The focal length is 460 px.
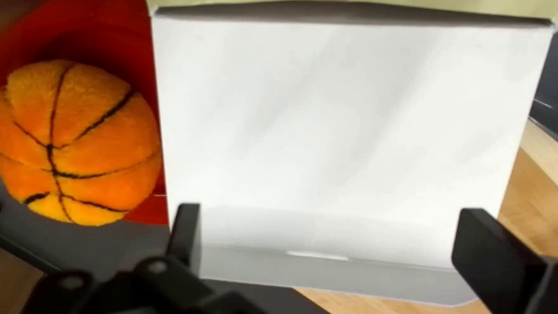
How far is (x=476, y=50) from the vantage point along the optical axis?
183 mm

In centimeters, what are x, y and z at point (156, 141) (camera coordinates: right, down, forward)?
(-10.3, -1.3, 38.2)

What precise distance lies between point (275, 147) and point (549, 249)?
0.410m

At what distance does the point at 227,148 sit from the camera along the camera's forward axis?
21.4 centimetres

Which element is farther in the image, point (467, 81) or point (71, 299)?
point (467, 81)

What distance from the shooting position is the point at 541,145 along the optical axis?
402mm

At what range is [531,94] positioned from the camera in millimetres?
190

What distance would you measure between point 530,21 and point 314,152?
95mm

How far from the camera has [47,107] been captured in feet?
1.074

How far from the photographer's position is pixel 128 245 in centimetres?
218.3

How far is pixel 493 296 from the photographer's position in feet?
0.459

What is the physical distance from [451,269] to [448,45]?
0.117 metres

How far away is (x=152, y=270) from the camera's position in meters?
0.108

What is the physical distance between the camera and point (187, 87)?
7.89 inches

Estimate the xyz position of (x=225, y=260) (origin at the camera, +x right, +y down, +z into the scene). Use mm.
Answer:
(-28, 54, 239)

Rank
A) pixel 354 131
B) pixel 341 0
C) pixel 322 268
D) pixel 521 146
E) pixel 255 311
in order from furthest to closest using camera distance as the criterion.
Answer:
pixel 521 146, pixel 322 268, pixel 354 131, pixel 341 0, pixel 255 311

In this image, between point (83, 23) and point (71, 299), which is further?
point (83, 23)

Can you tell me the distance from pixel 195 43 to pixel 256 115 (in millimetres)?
40

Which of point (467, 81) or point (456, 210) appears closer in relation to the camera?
point (467, 81)

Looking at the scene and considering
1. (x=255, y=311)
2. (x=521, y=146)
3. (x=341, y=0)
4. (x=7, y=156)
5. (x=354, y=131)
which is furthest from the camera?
(x=521, y=146)

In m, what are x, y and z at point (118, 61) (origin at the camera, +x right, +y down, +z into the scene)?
(-0.134, -0.079, 0.381)

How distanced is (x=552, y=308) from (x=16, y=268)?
2428 millimetres
